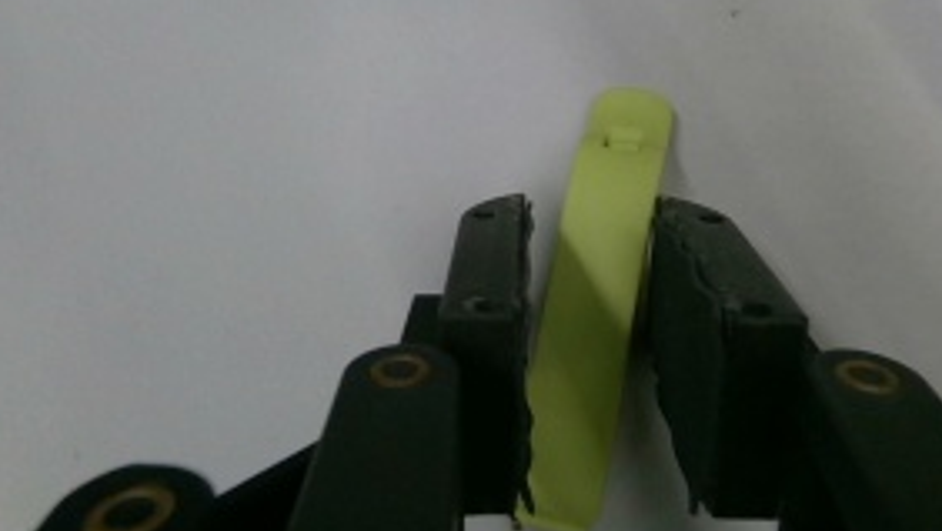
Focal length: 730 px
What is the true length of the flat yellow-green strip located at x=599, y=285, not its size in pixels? Roughly 6.9cm
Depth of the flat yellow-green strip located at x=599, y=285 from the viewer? Roughly 8.9cm
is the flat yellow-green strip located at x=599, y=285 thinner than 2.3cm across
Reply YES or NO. YES
